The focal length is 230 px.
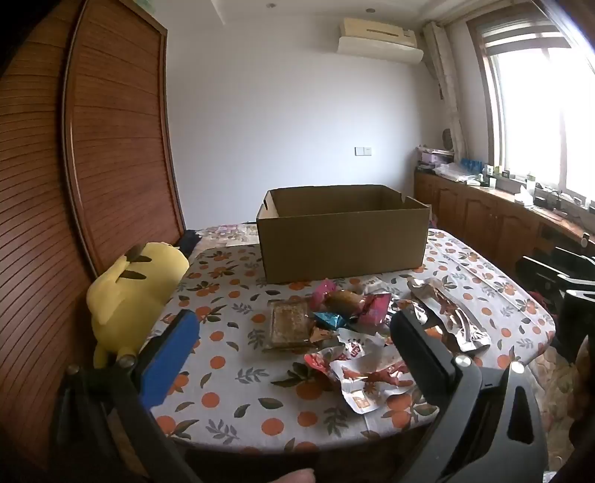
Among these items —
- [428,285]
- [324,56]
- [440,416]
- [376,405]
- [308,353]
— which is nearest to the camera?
[440,416]

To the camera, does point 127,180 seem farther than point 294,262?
Yes

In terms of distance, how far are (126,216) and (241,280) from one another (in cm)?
65.7

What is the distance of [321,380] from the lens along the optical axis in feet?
0.724

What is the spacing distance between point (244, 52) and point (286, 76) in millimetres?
508

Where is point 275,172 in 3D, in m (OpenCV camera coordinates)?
(-0.197, -0.700, 2.091)

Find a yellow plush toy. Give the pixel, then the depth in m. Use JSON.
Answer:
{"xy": [130, 293], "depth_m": 0.481}

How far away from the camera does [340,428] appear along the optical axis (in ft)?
0.533

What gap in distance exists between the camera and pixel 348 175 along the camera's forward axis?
2.135m

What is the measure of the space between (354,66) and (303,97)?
63.5cm

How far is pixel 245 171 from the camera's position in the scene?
6.774 feet

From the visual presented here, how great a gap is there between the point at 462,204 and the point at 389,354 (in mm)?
1805

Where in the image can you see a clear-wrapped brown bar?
(290,325)

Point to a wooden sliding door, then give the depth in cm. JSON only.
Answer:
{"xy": [111, 148], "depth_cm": 58.2}

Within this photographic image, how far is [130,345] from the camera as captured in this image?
41.3cm

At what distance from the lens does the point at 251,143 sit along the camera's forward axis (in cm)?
195.8

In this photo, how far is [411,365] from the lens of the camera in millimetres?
75

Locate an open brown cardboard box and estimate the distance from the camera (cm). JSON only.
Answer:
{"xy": [342, 242], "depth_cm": 37.5}

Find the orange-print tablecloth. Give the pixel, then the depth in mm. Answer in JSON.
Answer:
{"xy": [231, 375], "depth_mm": 230}

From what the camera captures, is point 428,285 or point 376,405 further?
point 428,285

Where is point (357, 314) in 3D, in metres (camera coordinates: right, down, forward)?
(0.081, 0.090, 0.286)

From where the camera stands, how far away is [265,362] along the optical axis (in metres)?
0.250
